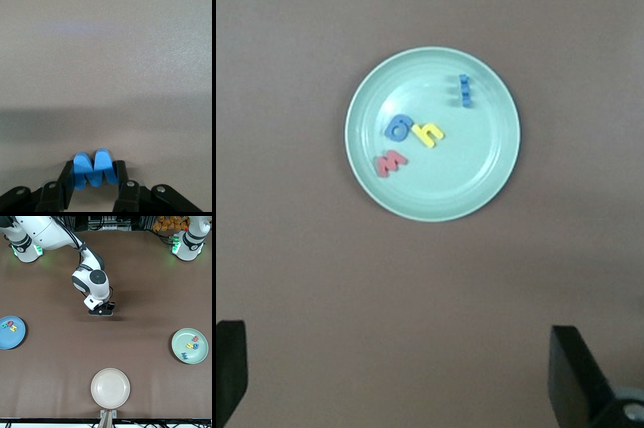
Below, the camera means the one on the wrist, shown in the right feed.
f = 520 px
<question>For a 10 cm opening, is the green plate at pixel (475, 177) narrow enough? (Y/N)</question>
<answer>N.</answer>
